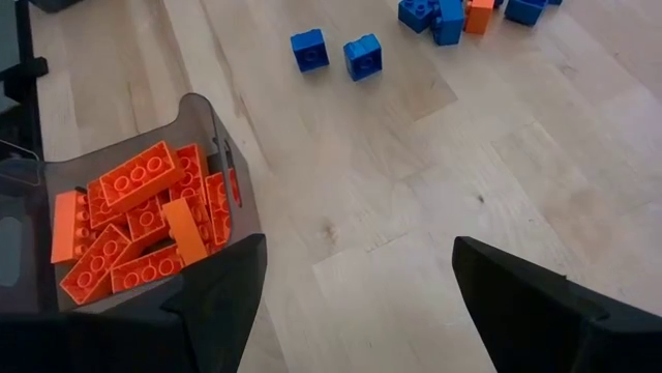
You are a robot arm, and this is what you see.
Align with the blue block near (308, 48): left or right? left
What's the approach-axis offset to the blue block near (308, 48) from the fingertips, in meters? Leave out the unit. 0.262
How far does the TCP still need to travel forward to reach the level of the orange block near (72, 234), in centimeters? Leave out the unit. 16.1
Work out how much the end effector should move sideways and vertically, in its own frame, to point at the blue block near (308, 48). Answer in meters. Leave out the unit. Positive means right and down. [-0.036, -0.069]
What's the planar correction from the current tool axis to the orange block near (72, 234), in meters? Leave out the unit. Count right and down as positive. [-0.238, 0.083]
